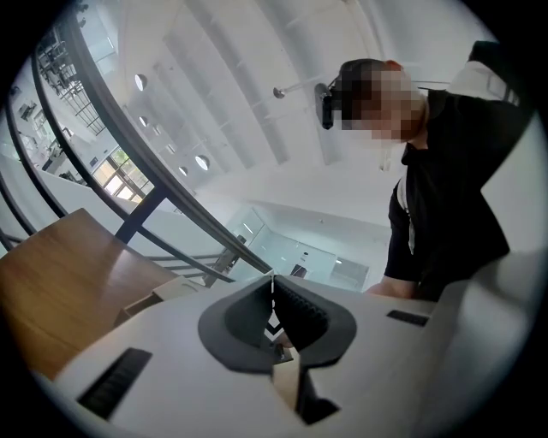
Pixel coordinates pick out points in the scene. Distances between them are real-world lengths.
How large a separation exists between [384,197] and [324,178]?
119.5cm

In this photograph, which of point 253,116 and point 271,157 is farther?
point 271,157

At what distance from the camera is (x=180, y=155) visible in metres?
4.801

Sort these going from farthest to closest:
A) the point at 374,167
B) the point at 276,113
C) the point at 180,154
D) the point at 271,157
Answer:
the point at 180,154 → the point at 271,157 → the point at 276,113 → the point at 374,167

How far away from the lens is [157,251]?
161.7 cm

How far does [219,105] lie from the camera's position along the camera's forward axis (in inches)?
114.95

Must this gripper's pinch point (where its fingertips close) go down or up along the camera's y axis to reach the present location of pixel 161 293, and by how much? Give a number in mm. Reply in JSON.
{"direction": "down", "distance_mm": 118}

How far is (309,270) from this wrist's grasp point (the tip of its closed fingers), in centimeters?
380.1

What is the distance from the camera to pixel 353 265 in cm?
315.3

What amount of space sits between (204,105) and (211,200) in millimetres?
3307

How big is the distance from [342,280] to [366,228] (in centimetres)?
216.2

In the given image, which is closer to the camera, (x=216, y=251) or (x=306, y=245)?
(x=216, y=251)

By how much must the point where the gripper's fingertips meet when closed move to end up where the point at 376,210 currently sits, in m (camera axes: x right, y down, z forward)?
(1.510, -0.148, 1.500)

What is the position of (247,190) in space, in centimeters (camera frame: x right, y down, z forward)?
(-75.0, -75.6, 365.0)

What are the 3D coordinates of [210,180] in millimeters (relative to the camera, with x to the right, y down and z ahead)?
(-3135, -1823, 5976)

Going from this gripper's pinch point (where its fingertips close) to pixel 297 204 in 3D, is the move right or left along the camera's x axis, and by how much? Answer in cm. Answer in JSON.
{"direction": "right", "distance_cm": 45.5}

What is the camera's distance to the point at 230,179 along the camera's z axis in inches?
189.50

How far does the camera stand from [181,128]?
3978 mm

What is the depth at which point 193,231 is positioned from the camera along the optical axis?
2062 millimetres

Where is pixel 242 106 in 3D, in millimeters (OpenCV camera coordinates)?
(-776, -2829, 2686)

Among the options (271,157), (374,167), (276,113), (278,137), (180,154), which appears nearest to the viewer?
(374,167)

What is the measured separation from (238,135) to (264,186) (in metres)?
1.998

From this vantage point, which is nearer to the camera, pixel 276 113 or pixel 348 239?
pixel 276 113

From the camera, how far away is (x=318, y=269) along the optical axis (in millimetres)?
3382

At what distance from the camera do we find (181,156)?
191.94 inches

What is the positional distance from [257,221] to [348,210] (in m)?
3.107

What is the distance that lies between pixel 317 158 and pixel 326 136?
21.54 inches
